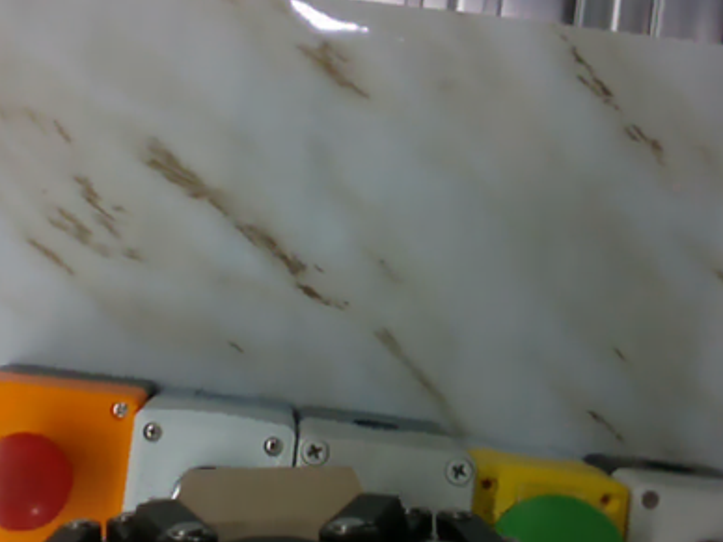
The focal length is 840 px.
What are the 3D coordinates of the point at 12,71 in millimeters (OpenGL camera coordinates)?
(-177, 101, -414)

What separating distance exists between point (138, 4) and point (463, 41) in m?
0.166

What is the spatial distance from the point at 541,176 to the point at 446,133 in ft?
0.174

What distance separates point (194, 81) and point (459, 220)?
15.2 centimetres

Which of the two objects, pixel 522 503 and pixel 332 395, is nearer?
pixel 522 503

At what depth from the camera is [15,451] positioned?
33.0 centimetres

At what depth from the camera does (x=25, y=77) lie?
0.414 m

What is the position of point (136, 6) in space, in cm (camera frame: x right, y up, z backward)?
(-11.4, 13.4, -42.0)

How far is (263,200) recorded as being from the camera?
42.6cm

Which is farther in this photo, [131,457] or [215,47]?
[215,47]

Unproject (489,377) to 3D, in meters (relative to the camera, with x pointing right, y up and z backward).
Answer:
(0.065, -0.054, -0.436)

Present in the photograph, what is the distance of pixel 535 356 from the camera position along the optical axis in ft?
1.439

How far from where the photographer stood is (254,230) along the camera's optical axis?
1.396ft

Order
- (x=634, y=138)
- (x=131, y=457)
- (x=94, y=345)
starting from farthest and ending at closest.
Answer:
1. (x=634, y=138)
2. (x=94, y=345)
3. (x=131, y=457)

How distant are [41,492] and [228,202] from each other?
0.550 feet

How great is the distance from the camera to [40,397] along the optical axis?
0.354 metres

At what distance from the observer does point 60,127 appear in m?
0.416

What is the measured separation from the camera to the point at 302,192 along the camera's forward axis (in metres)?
0.428

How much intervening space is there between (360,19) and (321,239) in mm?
114

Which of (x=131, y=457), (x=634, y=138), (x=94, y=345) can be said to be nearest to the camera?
(x=131, y=457)

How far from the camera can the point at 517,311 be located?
1.437 ft

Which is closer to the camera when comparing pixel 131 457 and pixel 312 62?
pixel 131 457

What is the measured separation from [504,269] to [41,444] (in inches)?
9.39
